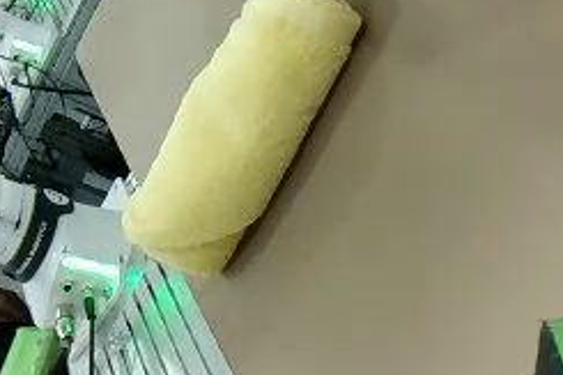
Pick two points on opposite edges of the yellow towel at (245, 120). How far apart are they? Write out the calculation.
Physical span ≈ 8.1 cm
Endpoints: (190, 91), (295, 148)
Span in pixels = √((295 − 190)² + (148 − 91)²) = 119 px
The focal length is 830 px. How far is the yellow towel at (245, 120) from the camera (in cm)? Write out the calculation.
Distance from the camera = focal length × physical span / span in pixels = 830 × 8.1 / 119 = 56.5 cm
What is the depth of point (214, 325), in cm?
57.3
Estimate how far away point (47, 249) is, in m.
1.032
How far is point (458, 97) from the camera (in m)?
0.462
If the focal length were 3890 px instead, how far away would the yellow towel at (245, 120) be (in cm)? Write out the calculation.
Distance from the camera = focal length × physical span / span in pixels = 3890 × 8.1 / 119 = 264.8 cm
